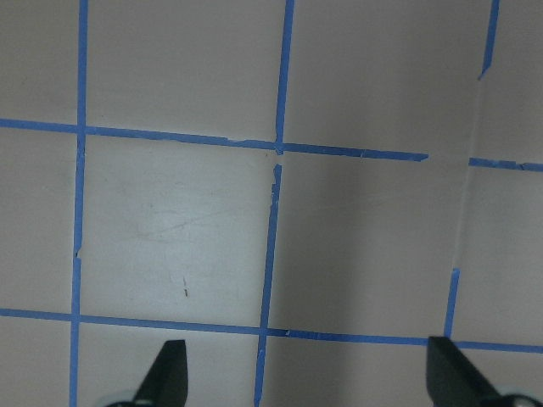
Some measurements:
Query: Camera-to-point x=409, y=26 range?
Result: 0.458 metres.
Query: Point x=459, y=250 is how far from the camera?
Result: 0.502 metres.
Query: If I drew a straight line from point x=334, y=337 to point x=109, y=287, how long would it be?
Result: 0.294 metres.
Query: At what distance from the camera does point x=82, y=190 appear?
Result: 0.478 metres.
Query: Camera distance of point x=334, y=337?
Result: 0.515 metres.
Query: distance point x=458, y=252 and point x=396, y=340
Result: 0.139 metres.
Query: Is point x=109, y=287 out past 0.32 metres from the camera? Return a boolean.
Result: True
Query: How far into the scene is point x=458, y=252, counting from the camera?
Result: 0.502 metres.
